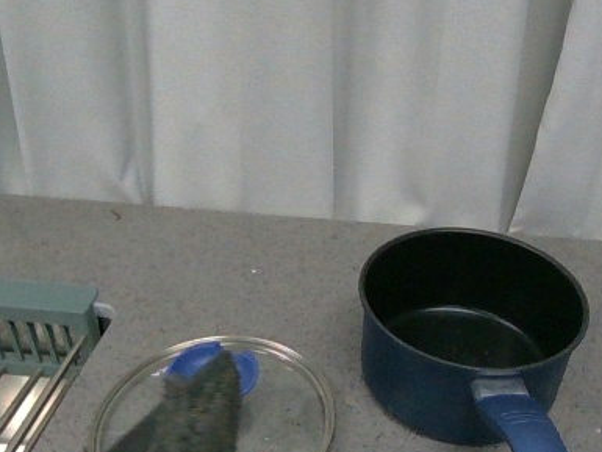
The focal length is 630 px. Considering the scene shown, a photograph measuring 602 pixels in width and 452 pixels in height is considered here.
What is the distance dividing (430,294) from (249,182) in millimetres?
256

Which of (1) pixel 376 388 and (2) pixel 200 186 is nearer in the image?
(1) pixel 376 388

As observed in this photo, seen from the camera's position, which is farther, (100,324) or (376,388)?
(100,324)

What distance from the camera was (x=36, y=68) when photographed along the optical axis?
2.207 ft

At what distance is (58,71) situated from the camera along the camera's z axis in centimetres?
67.5

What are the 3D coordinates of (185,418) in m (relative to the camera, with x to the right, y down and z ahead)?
(-0.015, 0.025, 0.081)

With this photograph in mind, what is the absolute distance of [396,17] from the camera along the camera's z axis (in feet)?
1.966

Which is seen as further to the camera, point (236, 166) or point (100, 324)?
point (236, 166)

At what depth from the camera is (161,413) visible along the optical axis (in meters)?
0.080

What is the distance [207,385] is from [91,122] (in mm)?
665

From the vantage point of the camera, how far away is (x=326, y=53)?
61.8cm

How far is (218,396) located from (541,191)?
628mm

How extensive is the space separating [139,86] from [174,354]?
30.8cm

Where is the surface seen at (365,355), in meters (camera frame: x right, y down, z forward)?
(0.050, 0.100, 0.476)

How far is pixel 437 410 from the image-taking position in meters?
0.420

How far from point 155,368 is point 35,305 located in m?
0.152

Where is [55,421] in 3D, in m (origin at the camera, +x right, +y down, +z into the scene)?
(-0.179, 0.144, 0.474)

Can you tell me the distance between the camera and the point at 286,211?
2.368 feet

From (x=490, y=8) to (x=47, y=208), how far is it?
0.522 metres

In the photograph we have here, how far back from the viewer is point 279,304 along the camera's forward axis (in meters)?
0.585

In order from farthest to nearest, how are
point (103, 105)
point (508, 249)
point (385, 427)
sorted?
1. point (103, 105)
2. point (508, 249)
3. point (385, 427)

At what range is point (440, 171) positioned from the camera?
2.172 ft

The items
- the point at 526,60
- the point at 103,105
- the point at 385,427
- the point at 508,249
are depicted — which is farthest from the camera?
the point at 103,105
